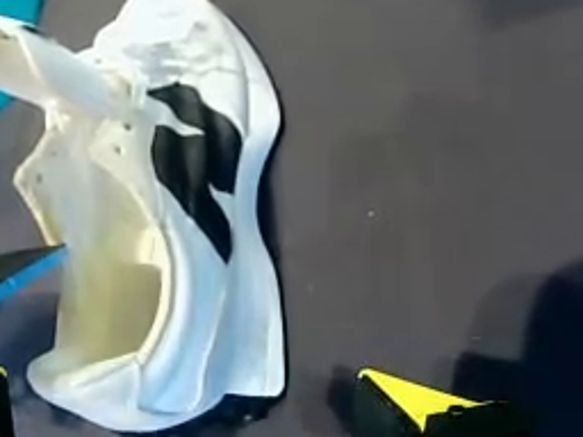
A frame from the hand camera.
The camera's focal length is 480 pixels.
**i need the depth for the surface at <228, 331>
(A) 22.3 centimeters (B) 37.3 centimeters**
A

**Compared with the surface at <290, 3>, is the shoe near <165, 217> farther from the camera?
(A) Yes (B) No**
B

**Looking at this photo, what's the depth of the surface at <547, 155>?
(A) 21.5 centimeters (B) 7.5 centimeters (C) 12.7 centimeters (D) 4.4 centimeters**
A

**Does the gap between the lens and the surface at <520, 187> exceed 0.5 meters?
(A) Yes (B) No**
B

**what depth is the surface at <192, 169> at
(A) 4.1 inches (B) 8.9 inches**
B

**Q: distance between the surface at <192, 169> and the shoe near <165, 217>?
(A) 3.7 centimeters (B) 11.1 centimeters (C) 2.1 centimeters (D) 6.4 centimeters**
A

